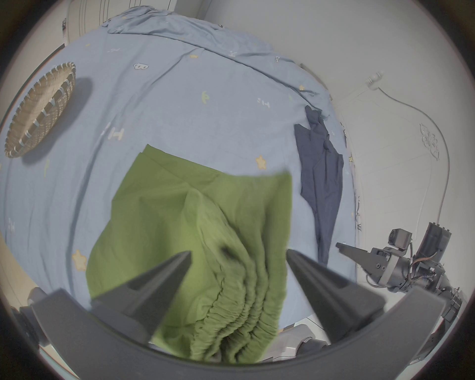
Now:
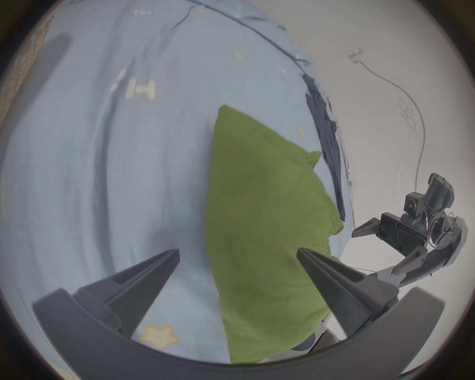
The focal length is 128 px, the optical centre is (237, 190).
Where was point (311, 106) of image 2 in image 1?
[299, 137]
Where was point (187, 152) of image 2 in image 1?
[125, 171]
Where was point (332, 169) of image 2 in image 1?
[314, 207]
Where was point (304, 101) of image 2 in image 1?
[288, 132]
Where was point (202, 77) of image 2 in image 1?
[155, 123]
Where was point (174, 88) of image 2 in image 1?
[133, 133]
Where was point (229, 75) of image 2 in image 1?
[180, 117]
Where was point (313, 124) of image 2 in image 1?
[294, 155]
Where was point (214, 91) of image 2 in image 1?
[159, 132]
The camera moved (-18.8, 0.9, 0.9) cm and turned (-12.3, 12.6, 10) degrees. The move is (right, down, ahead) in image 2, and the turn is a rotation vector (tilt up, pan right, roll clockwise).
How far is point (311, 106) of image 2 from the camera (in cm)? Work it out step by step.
Match in image 1: (299, 137)
Lens distortion: too large to triangulate
Estimated depth: about 38.6 cm
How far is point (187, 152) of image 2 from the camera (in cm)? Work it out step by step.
Match in image 1: (125, 171)
Lens distortion: too large to triangulate
Estimated depth: about 11.5 cm
